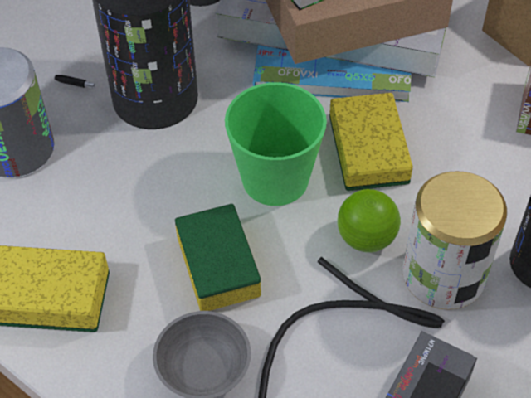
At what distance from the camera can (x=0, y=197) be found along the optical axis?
3.129ft

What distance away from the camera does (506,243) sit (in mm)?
918

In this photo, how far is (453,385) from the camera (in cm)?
79.4

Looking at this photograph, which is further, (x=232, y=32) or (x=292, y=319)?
(x=232, y=32)

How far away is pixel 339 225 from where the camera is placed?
0.891 meters

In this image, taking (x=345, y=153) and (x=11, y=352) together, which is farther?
(x=345, y=153)

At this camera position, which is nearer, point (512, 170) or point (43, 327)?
point (43, 327)

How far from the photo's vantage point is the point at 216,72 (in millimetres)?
1047

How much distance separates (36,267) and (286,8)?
338 mm

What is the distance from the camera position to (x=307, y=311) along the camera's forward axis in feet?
2.859

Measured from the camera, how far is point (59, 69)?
3.449ft

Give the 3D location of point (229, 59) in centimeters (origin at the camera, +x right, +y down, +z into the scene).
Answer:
(-3.8, -14.7, 105.8)

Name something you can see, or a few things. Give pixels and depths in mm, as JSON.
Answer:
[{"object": "bowl", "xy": [202, 355], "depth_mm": 849}, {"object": "sponge", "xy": [370, 142], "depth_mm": 956}]

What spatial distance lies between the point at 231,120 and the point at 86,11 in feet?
0.954

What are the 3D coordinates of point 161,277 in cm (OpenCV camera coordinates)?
(-9.3, 7.0, 90.0)

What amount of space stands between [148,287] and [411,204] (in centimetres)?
25.8

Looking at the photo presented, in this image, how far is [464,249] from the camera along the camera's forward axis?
79.5 cm

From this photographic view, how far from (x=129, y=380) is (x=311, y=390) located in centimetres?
15.3
